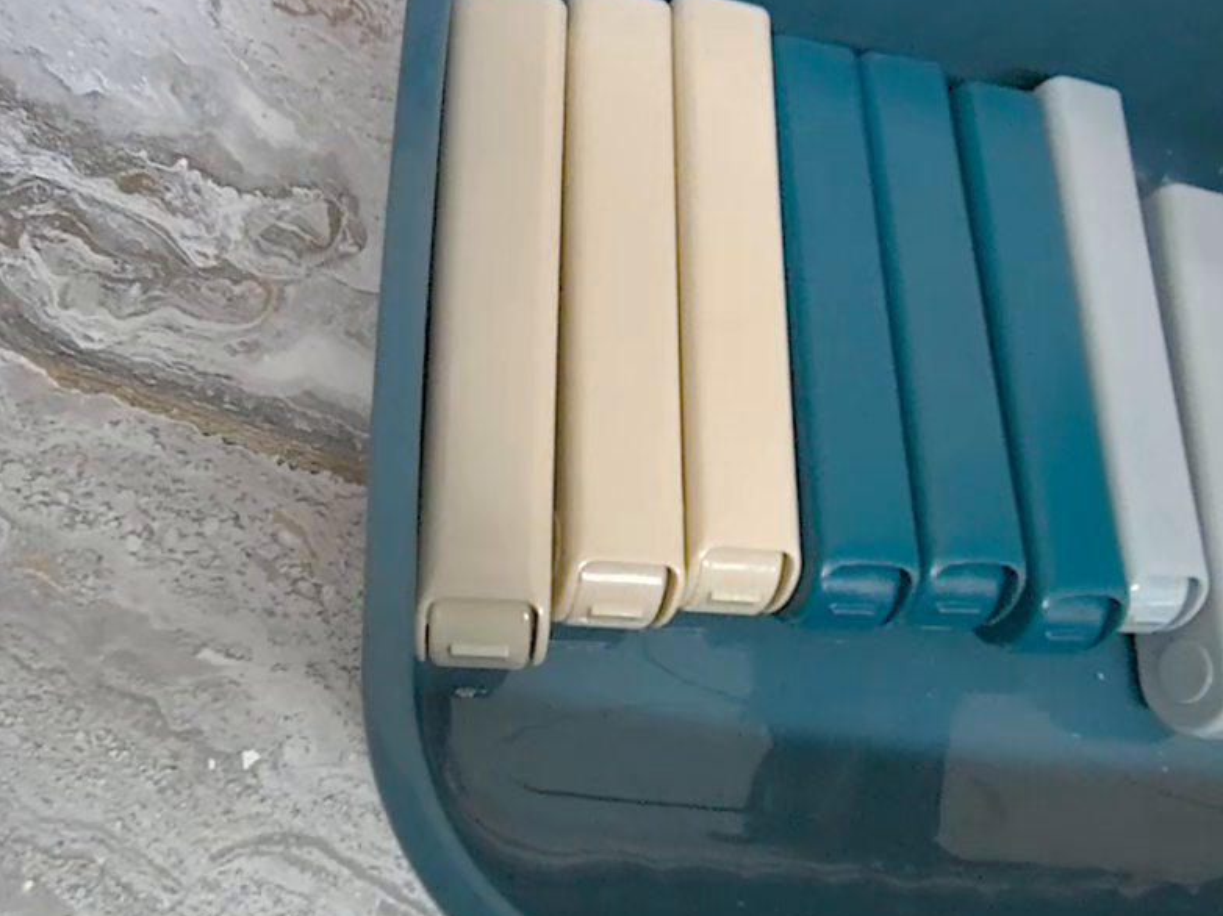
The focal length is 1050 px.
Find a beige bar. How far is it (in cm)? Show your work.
Pixel: (740, 424)
Edge pixels: (730, 0), (740, 614)
Span in the image = √((740 − 730)² + (614 − 0)²) = 614 px
Actual span ≈ 14.1 cm
Depth = focal length × actual span ÷ span in the image = 1050 × 14.1 ÷ 614 = 24.1 cm
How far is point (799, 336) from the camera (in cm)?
24.8
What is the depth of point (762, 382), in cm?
23.7
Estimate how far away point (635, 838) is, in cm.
23.6
